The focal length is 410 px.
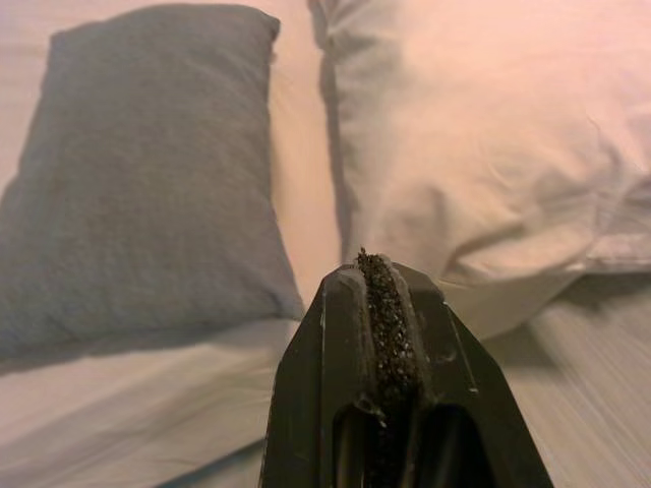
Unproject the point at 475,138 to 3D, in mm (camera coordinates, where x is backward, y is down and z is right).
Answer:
(-315, -75, 111)

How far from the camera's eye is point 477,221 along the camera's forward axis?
0.317m

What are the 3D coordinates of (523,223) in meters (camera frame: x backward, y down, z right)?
(-0.325, -0.011, 0.152)

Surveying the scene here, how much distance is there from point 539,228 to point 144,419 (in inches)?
15.11

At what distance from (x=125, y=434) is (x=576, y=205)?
44.0cm

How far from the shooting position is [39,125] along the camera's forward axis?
1.225 ft

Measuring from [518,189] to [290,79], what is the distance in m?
0.345

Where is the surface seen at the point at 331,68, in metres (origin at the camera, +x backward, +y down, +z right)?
(-0.545, -0.222, 0.002)

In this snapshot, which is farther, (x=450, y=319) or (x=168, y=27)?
(x=168, y=27)

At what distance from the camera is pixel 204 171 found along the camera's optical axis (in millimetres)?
319

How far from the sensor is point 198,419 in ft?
1.376

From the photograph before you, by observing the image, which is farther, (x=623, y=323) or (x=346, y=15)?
(x=623, y=323)

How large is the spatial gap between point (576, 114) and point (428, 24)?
142 millimetres

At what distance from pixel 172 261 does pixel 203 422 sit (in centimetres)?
22.1

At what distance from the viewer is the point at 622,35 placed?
328 millimetres

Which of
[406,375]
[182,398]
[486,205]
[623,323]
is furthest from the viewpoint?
[623,323]

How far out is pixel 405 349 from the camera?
0.223 feet

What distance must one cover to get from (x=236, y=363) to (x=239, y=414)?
0.333 ft

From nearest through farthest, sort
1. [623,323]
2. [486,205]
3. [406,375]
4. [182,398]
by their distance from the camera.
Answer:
[406,375], [486,205], [182,398], [623,323]

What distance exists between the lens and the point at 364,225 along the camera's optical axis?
1.124ft

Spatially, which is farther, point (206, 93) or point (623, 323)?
point (623, 323)

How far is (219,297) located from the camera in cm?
29.6

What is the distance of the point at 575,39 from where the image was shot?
328mm
